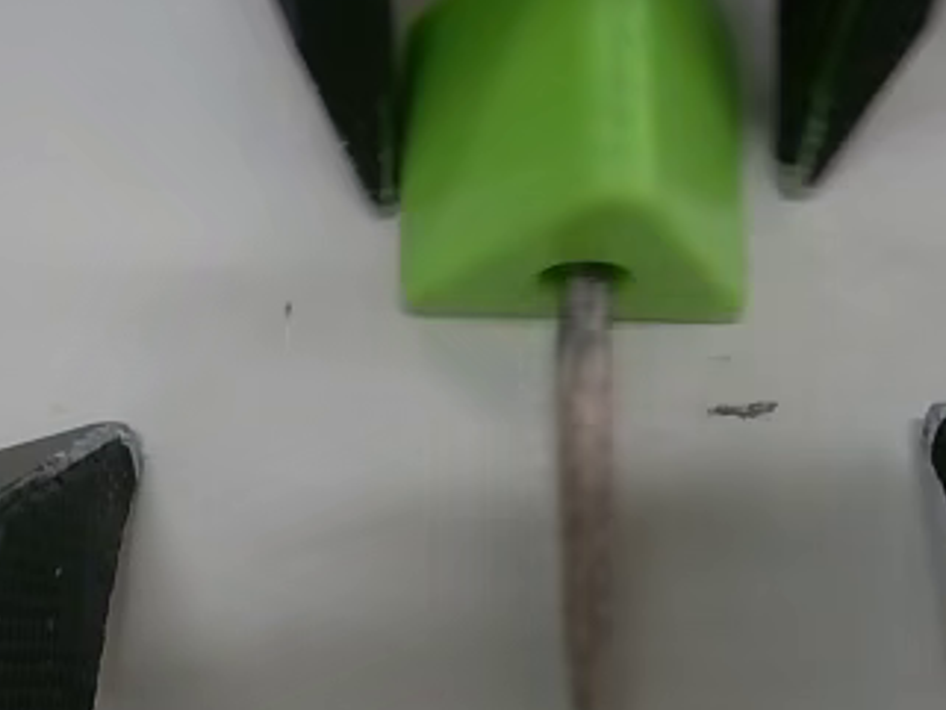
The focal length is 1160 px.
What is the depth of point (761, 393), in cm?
10.0
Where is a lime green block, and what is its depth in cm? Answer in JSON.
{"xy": [573, 134], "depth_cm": 8.3}
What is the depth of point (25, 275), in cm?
10.4
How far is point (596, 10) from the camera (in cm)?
8.4
